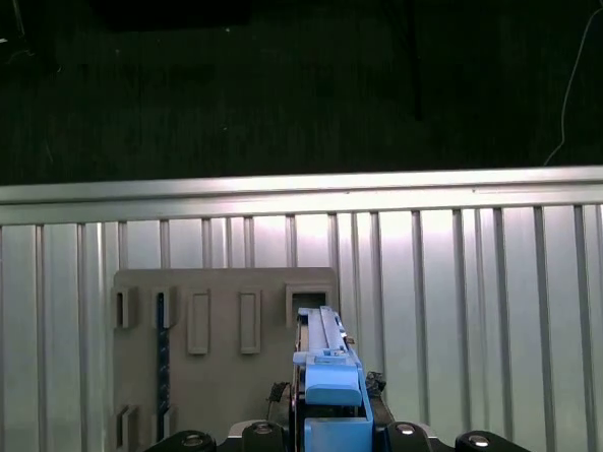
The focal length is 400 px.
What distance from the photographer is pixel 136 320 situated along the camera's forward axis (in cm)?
35.9

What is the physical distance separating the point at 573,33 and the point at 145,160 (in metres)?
1.35

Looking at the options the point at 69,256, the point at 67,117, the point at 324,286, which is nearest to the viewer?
the point at 324,286

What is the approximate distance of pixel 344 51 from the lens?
3.943 feet

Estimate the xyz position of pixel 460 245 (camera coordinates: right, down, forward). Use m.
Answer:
(0.151, 0.018, 0.383)

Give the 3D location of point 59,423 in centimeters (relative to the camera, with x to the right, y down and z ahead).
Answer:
(-22.4, 18.3, 36.6)

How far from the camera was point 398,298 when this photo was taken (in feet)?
1.24

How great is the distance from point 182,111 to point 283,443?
3.928 ft

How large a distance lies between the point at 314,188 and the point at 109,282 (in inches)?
8.30

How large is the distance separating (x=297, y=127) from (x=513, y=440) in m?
0.97

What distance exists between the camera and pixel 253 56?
3.922 feet

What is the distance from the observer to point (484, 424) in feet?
1.23

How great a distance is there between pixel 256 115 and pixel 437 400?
3.221 ft

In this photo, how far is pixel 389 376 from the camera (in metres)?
0.38

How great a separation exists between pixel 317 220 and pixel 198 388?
188mm

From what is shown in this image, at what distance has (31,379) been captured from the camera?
36.7cm

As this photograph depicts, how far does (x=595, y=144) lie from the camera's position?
3.996ft

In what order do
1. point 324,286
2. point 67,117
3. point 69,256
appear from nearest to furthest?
point 324,286 < point 69,256 < point 67,117

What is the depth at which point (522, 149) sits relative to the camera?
3.958ft

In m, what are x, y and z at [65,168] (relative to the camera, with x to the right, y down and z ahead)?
(-0.691, -0.170, 1.170)

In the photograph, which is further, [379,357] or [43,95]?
[43,95]

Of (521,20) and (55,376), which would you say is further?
(521,20)

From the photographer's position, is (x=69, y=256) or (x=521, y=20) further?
(x=521, y=20)
